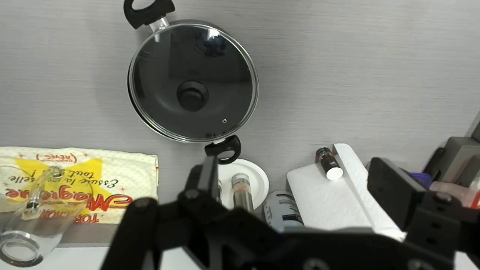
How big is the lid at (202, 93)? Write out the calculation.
Physical size ≈ 24.1 cm
Edge pixels: (148, 38), (237, 128)
Size in pixels = sqrt((237 - 148)^2 + (128 - 38)^2) = 127 px
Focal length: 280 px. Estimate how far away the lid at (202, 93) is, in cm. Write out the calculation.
Depth = focal length * physical size / size in pixels = 280 * 24.1 / 127 = 53.1 cm
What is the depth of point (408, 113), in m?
0.72
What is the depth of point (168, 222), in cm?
10.9
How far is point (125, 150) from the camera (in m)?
0.70
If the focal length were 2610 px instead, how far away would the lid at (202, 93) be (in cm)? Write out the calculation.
Depth = focal length * physical size / size in pixels = 2610 * 24.1 / 127 = 495.3 cm
